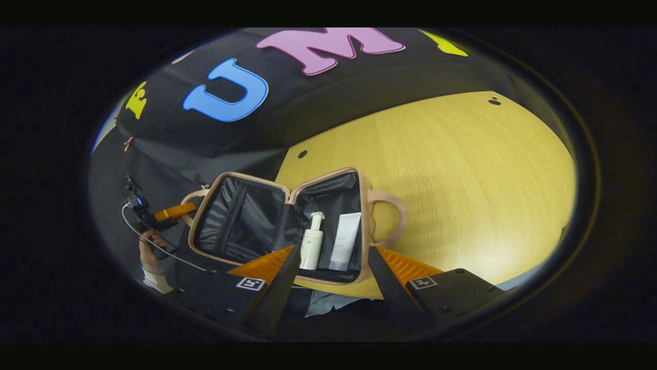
Prompt: Relative to the camera, is the white pump bottle at (x=311, y=243) farther off than pixel (x=321, y=99)? Answer in JSON.
Response: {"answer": false}

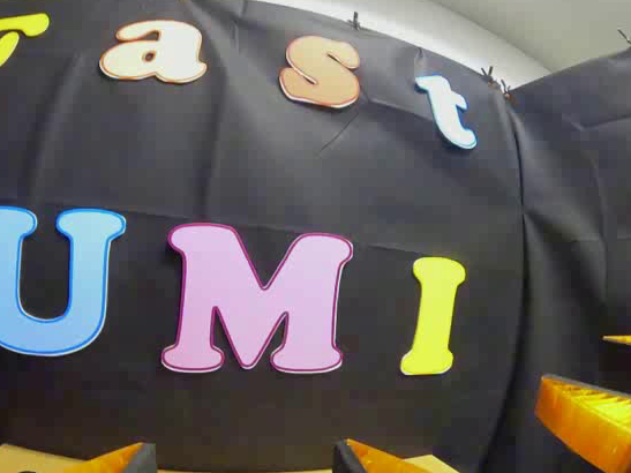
Prompt: Relative to the camera, is pixel (x=502, y=272) farther off than pixel (x=336, y=241)? Answer in JSON.
Response: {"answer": true}

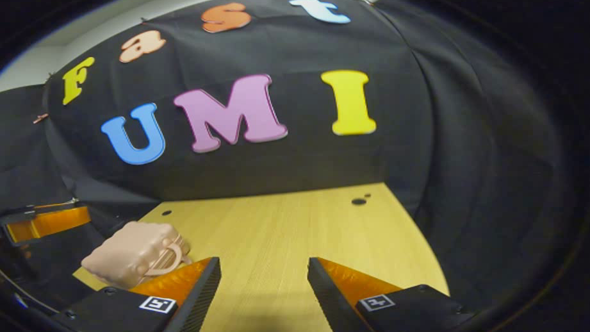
Prompt: Relative to the camera, is pixel (x=217, y=211) farther off than pixel (x=170, y=113)? Answer in JSON.
Response: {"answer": true}

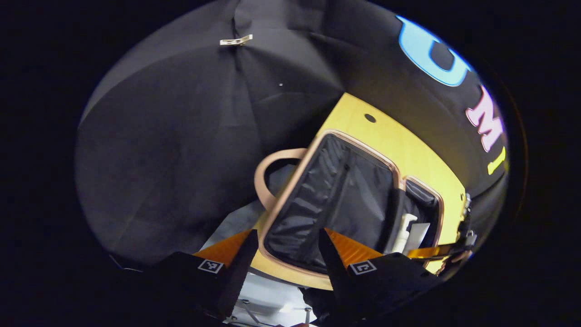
Prompt: Relative to the camera, is the tan handle at (x=262, y=166) farther off than the yellow suitcase at (x=399, y=141)? Answer in JSON.
Response: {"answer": false}

